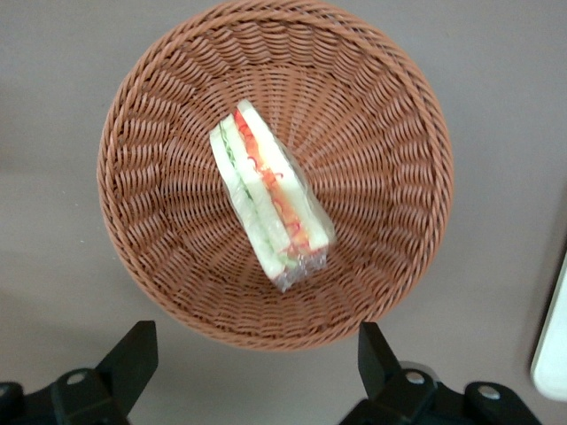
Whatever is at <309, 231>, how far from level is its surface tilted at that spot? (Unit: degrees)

31°

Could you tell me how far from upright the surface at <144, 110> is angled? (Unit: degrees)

29°

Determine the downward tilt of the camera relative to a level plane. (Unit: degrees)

77°

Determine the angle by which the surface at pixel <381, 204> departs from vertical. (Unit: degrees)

89°

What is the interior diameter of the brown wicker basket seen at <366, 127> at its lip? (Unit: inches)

10.7 in

